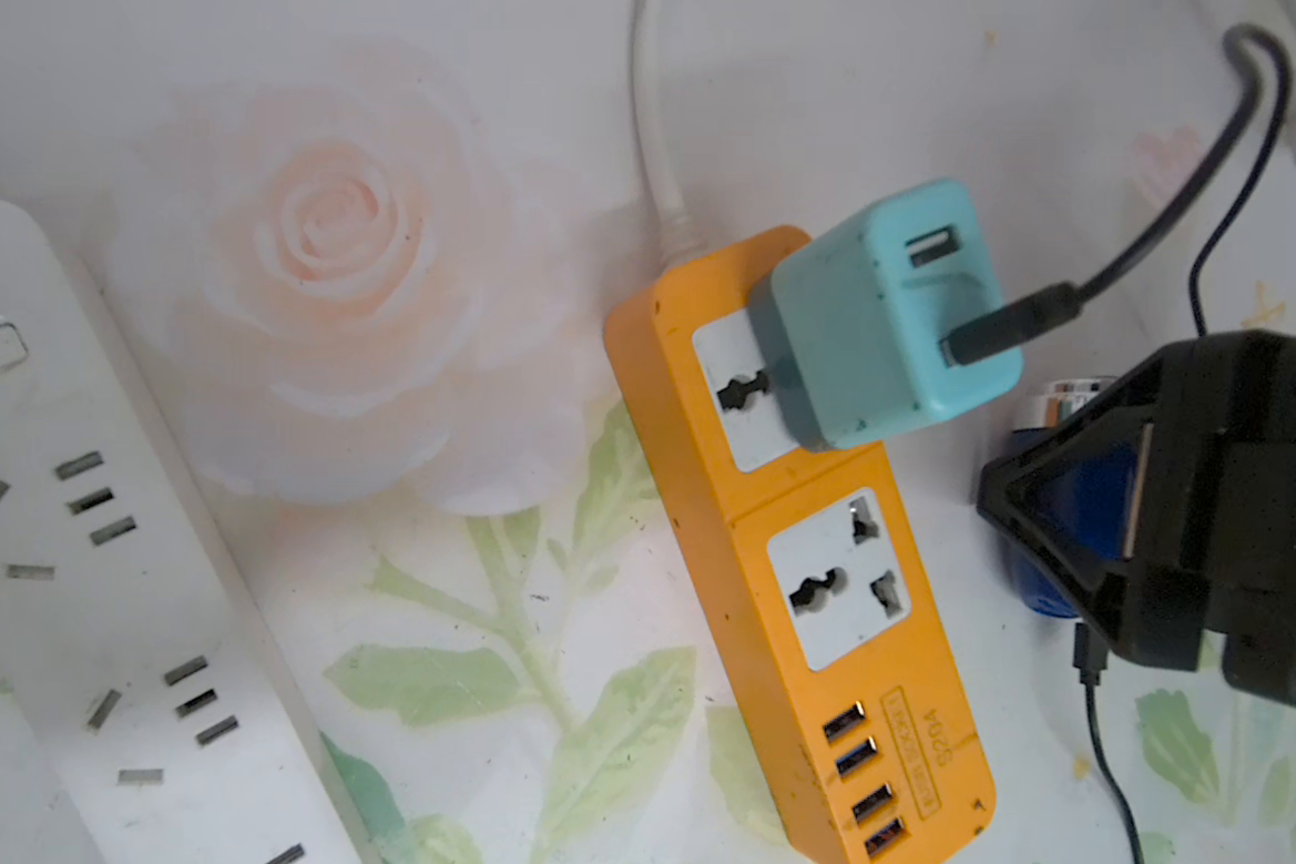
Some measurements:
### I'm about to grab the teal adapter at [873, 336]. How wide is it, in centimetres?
Approximately 5.1 cm.

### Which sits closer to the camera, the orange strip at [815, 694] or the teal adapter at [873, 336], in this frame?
The teal adapter, it seems.

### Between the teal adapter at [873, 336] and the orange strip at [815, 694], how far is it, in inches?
3.3 in or so.

